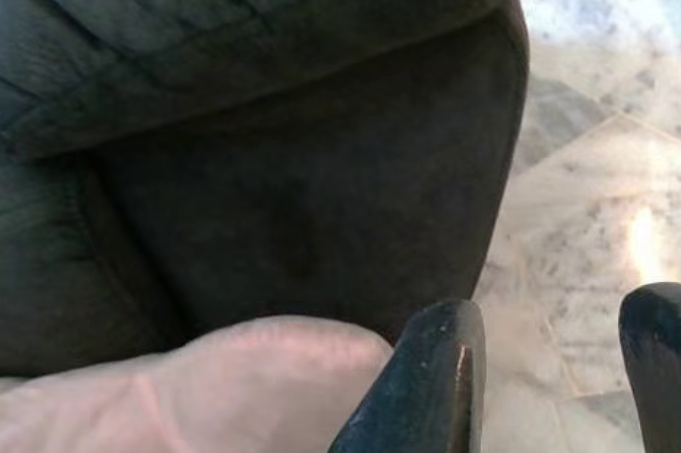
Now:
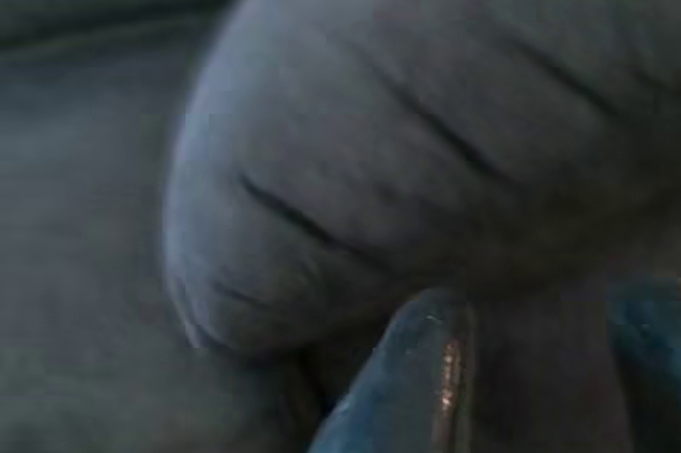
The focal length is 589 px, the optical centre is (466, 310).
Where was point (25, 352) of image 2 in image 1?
out of view
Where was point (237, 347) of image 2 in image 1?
[10, 136]
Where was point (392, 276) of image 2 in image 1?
[158, 85]
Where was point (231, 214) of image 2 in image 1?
out of view
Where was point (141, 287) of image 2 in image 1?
out of view
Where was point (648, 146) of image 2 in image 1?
[377, 1]
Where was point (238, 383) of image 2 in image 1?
[26, 184]
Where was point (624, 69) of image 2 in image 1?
out of view
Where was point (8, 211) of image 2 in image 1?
out of view
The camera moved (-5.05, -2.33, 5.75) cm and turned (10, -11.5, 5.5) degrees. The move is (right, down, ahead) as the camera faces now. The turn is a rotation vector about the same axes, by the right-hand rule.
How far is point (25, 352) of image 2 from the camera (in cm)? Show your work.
In image 1: out of view, so can't triangulate
Depth by eye ~ 28.8 cm
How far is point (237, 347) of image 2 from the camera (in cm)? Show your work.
In image 1: (10, 136)
Lens distortion: small
Corrected for the turn = (10, 136) rotated by (-10, 11.5, -5.5) degrees = (177, 290)
Disparity in x = 177 - 237 = -60 px
Pixels from centre = 177 - 466 = -289 px
Depth = (focal length * move right - pixels from centre * move ahead) / disparity = (589 * (-5.05) - (-289) * 5.75) / (-60) = (-2974.45 - (-1661.75)) / (-60) = -1312.7 / (-60) = 21.9 cm
